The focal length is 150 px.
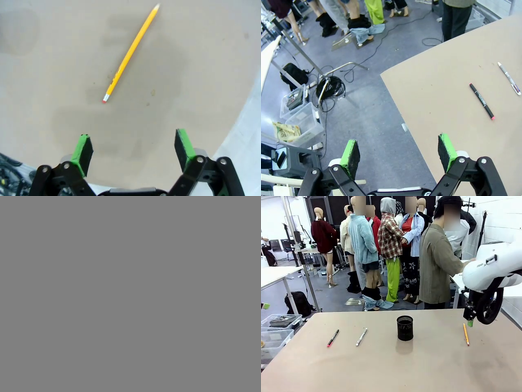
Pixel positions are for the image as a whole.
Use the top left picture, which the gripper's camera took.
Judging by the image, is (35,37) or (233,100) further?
(233,100)

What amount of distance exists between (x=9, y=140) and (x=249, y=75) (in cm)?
58.2

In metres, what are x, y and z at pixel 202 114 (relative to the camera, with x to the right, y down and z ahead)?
(0.143, 0.028, 0.271)

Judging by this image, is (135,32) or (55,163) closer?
(135,32)

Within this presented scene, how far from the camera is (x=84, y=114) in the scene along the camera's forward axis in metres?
0.253

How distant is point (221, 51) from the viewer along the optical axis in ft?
0.719

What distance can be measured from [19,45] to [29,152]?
0.252 meters

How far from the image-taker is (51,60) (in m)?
0.209

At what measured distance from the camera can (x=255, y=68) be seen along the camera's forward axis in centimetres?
23.5

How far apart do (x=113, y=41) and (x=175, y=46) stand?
0.313 feet

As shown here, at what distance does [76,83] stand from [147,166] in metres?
0.238

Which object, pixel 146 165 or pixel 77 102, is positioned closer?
pixel 77 102

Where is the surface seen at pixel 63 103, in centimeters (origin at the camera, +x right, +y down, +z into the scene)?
(-11.8, 0.5, 24.1)

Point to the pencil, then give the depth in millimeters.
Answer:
(130, 53), 214 millimeters

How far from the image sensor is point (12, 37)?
0.600ft

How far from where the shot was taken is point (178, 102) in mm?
255

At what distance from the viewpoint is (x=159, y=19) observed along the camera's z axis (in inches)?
7.72

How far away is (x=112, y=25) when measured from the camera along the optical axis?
7.73 inches
